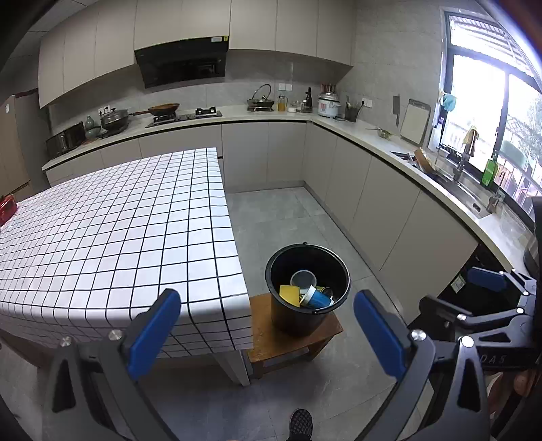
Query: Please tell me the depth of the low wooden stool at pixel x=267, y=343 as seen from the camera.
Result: 61.9 cm
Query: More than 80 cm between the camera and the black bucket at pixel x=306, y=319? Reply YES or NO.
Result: NO
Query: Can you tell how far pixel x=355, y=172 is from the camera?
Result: 135.4 cm
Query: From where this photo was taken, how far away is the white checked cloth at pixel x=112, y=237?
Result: 34.3 cm
